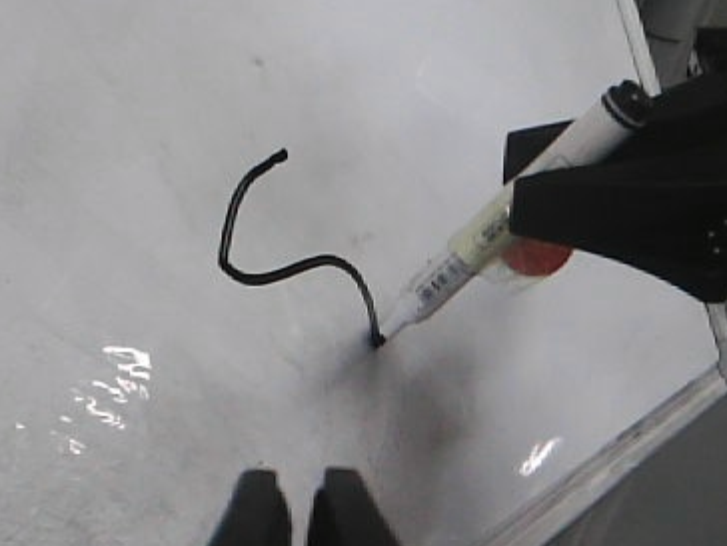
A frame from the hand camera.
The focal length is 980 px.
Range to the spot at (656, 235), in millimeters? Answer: 316 millimeters
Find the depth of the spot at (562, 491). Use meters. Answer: 0.467 meters
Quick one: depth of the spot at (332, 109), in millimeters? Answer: 393 millimeters
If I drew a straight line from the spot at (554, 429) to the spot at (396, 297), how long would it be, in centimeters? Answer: 12.2 centimeters
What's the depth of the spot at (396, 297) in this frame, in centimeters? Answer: 40.2 centimeters
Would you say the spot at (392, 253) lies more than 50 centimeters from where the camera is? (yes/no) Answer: no
